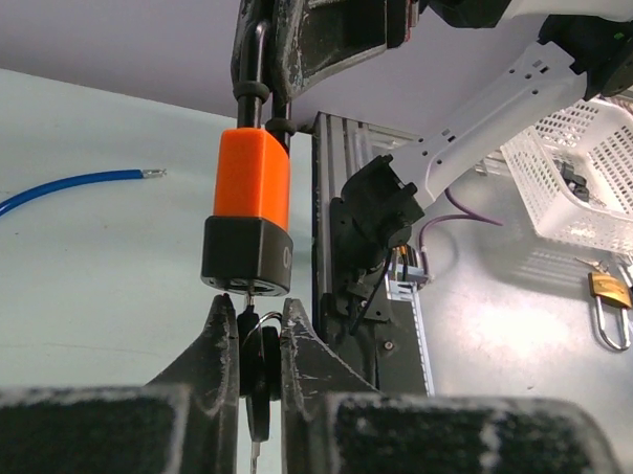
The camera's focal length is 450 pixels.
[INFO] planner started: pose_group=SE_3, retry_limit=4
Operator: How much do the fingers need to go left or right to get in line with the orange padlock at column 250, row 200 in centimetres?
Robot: Best guess: 0.3 cm left.
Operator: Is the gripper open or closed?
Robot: The gripper is closed on a thin black-and-metal item.
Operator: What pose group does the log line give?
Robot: SE_3
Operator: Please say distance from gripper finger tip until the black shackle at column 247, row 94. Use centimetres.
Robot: I estimate 6.8 cm.
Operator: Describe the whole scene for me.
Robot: A gripper holds a thin black-and-metal item just below an orange and black padlock. A blue cable lies on a pale surface to the left. On the right there are white and black robot arm parts, a white perforated basket and a brass-coloured padlock on a shiny metal surface.
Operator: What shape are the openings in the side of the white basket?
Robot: They are small, narrow slots arranged in rows.
